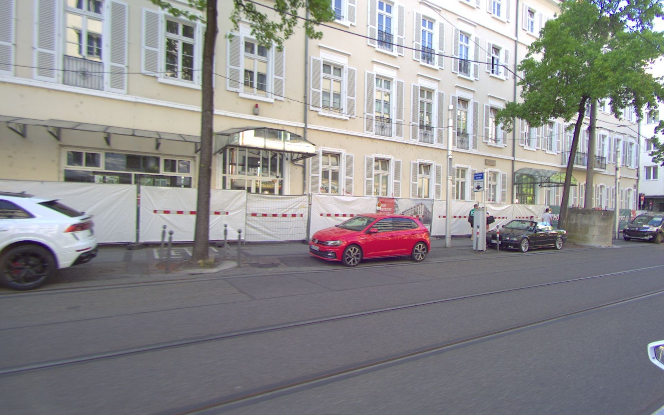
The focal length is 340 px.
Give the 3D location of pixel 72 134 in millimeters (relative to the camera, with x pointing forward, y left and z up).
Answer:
(10720, 8243, 2292)

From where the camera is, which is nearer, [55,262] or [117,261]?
[55,262]

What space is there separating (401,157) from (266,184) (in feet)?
23.0

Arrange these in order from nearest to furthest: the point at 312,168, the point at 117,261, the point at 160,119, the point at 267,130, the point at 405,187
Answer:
the point at 117,261 < the point at 160,119 < the point at 267,130 < the point at 312,168 < the point at 405,187

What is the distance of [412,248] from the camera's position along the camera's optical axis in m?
10.9

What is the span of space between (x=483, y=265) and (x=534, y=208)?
15.8 metres

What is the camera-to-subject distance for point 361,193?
16.4 m

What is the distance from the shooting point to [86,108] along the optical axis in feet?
35.8

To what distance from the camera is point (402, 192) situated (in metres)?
17.7

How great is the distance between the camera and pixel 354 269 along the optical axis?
8618 mm

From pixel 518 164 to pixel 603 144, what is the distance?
12346 mm

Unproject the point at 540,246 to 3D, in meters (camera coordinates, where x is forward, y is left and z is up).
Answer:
(15.36, -9.27, -1.57)

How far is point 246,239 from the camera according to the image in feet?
42.0

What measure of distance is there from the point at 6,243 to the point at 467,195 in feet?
65.0

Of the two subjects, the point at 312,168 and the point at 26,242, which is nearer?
the point at 26,242

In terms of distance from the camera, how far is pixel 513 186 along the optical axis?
74.4 feet

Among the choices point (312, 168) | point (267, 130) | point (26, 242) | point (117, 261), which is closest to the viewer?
point (26, 242)

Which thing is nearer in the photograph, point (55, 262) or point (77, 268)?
point (55, 262)

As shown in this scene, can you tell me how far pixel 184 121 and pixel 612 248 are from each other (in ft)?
61.0

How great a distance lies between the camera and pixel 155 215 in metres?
11.2

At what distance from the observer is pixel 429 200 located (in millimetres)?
17490

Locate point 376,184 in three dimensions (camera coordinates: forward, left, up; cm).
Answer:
(1719, -211, 123)

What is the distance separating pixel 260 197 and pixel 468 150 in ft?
43.8
